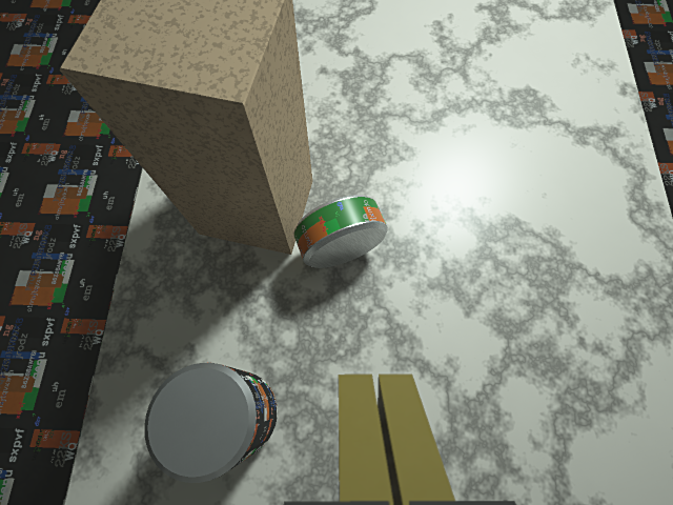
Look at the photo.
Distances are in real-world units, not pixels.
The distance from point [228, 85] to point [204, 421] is 20.7 cm.
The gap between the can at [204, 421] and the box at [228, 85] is 12.3 cm.
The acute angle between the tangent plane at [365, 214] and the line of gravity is 60°.
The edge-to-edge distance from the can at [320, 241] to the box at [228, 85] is 0.5 cm.
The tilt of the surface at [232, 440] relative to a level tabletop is 0°.
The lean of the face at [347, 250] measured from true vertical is 0°.
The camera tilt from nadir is 20°.
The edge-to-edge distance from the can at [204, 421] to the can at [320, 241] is 10.9 cm.
